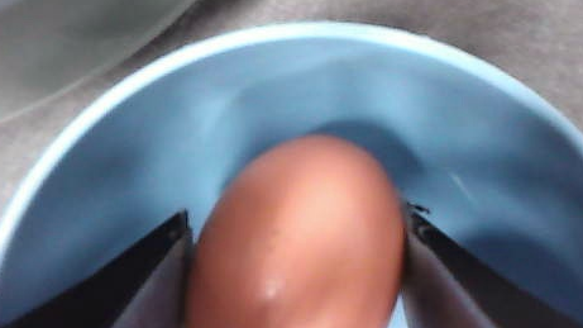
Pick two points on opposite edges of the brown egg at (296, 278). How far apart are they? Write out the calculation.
True size ~ 4.0 cm
Edge pixels: (195, 257), (394, 299)
Size in the image = sqrt((394 - 195)**2 + (299 - 257)**2) = 203 px
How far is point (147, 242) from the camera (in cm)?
11.0
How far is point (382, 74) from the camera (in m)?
0.11
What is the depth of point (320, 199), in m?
0.11
